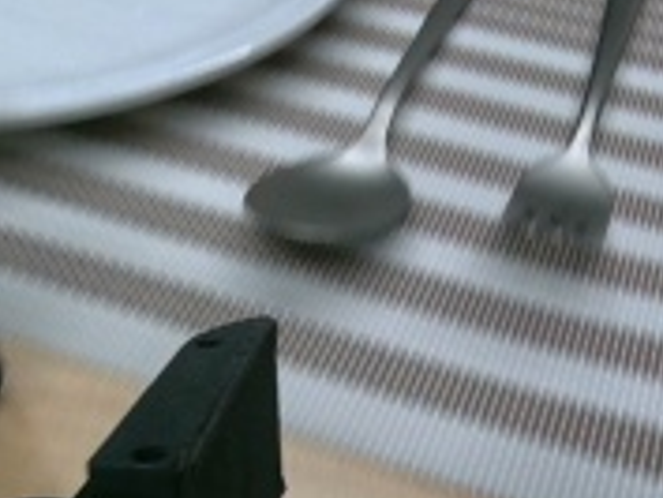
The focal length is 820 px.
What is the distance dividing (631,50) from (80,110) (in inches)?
6.16

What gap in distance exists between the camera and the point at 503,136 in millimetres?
214

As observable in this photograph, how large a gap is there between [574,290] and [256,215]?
0.073 metres

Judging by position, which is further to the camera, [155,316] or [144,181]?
[144,181]

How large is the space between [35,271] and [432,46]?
0.413ft

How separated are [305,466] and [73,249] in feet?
0.254

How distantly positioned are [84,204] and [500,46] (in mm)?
127

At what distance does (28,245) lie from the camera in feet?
0.630

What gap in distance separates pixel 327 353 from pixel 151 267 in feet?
0.152

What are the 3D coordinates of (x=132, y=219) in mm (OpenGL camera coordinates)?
(-45, 6, -197)

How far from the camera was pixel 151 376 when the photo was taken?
0.165 m

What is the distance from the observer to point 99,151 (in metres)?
0.213

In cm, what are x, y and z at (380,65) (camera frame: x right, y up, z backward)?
(1.5, 5.2, -23.8)

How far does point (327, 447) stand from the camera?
0.152 m

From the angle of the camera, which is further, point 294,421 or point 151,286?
point 151,286

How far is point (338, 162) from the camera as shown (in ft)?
0.655

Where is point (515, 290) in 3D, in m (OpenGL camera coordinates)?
(0.041, -0.009, -0.176)

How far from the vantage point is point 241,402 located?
0.084 metres

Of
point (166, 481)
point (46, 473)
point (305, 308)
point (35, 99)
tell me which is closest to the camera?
point (166, 481)

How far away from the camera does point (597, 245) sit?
0.185 m

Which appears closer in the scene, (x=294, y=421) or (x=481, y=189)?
(x=294, y=421)

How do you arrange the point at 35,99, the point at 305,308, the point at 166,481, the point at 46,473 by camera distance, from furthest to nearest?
the point at 35,99 → the point at 305,308 → the point at 46,473 → the point at 166,481

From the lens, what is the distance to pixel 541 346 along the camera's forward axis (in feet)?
0.542
